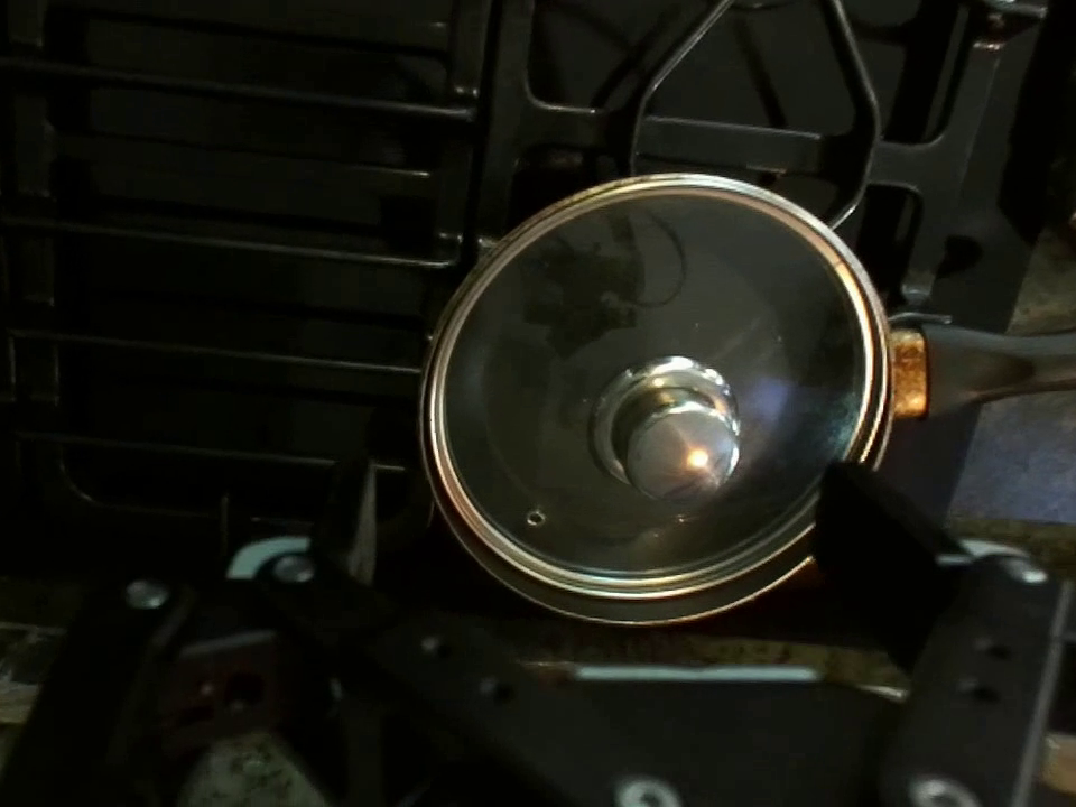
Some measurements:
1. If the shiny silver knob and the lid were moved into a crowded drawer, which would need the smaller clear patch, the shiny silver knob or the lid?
the shiny silver knob
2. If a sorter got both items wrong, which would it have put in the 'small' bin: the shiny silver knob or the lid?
the lid
